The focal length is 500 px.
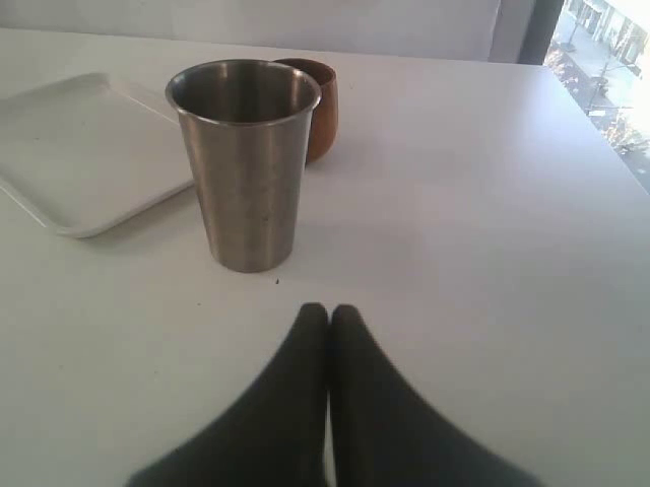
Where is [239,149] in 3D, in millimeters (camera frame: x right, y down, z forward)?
(-45, -39, 268)

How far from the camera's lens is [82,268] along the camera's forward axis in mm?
344

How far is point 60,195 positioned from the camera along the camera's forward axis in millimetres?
408

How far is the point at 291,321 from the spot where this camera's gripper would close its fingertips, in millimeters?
198

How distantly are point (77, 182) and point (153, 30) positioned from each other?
16.20 inches

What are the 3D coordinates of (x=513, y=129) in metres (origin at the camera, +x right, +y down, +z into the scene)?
(0.205, -0.102, 0.545)

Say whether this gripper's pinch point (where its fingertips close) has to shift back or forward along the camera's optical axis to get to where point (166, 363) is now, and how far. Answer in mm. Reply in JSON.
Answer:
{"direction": "forward", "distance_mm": 166}

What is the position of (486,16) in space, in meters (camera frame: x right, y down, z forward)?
(0.223, -0.283, 0.691)

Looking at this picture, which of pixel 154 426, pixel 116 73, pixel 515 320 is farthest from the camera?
pixel 116 73

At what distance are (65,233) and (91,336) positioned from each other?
0.09 m

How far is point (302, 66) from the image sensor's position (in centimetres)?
46.4

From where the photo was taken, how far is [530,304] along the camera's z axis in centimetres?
33.6

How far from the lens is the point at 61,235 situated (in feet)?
1.21

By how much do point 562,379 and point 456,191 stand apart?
195 millimetres

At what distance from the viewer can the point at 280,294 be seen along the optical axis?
33.3 centimetres

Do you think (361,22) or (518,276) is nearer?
(518,276)

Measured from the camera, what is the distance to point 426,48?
72.1 cm

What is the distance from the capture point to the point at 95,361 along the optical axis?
28.5 centimetres

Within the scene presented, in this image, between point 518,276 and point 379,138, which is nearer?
point 518,276

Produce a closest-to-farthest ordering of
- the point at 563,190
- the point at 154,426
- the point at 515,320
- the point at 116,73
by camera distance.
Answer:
the point at 154,426, the point at 515,320, the point at 563,190, the point at 116,73

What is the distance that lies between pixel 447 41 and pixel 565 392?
55.8 cm

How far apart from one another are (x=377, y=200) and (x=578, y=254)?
15.9 cm

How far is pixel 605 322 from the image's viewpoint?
327 mm

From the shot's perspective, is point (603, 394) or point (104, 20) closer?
point (603, 394)

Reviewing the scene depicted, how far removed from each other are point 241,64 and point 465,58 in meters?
0.49

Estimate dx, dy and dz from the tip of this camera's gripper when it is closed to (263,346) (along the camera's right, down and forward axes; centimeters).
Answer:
(-3.7, 4.0, 17.8)

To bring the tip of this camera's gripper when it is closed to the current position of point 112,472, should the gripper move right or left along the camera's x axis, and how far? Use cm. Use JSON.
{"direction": "left", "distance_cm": 10.1}
